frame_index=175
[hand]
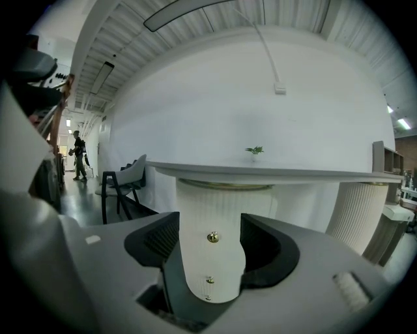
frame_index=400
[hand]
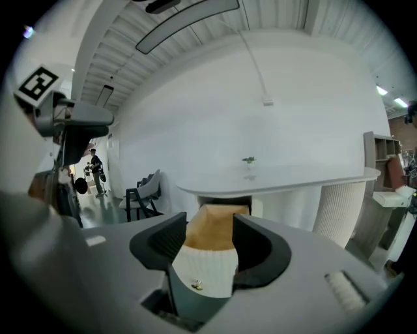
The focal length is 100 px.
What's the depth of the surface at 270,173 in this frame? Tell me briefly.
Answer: Approximately 66.7 centimeters.
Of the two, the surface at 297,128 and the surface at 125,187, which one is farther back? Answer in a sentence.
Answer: The surface at 125,187, it's more distant.
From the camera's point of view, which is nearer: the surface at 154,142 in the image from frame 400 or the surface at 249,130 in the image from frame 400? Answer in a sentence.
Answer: The surface at 249,130 in the image from frame 400 is nearer.
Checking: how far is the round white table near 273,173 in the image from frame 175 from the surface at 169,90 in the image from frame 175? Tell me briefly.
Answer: About 128.3 centimeters apart.
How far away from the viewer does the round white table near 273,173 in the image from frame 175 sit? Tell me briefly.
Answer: 11.6 centimeters.
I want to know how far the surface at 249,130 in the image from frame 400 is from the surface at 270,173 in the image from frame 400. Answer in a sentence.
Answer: My estimate is 38.9 centimeters.
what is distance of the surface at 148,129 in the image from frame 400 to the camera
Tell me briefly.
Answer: 128.9 centimeters, roughly.
